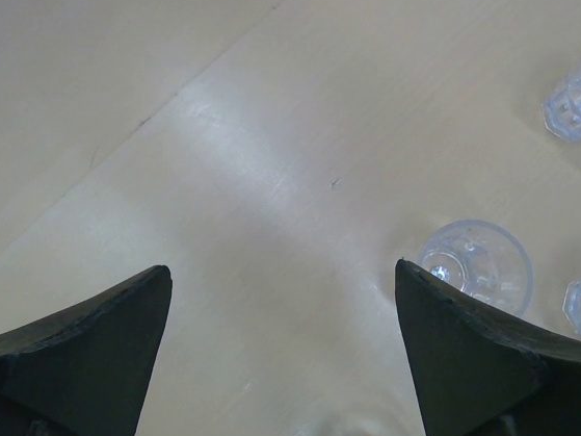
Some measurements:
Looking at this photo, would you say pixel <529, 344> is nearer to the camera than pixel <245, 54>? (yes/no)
Yes
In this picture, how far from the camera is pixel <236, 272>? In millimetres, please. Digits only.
301
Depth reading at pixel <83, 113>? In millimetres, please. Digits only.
326
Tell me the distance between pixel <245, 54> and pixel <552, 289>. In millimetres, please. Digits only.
287
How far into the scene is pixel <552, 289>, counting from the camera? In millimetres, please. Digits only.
285
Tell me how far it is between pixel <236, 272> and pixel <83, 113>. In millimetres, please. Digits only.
176
